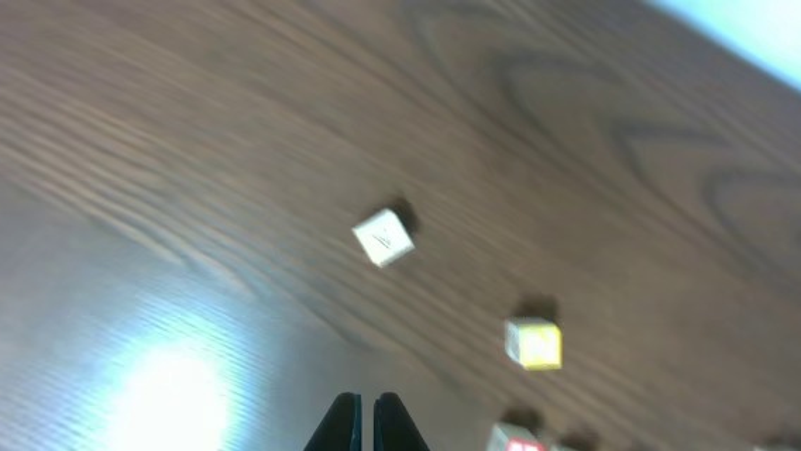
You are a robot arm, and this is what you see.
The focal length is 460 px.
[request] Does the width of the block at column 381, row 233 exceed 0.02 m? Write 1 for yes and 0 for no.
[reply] 1
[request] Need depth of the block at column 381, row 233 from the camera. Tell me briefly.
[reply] From the viewpoint of this photo, the block at column 381, row 233 is 331 mm away.
